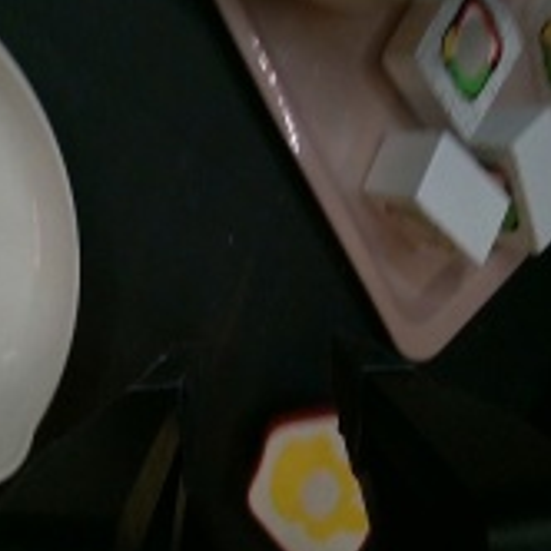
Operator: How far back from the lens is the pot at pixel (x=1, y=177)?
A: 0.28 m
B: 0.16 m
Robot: B
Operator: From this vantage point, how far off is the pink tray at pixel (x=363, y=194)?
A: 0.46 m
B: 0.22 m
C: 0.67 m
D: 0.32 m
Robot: B
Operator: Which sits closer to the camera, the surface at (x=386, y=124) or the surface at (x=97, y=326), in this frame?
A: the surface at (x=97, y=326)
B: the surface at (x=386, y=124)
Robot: A
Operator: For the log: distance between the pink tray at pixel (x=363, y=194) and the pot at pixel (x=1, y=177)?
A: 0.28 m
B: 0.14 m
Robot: B
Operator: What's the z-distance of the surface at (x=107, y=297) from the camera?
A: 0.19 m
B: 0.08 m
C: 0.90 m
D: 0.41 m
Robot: A
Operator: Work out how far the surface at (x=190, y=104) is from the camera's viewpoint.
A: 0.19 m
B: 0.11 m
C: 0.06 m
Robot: A
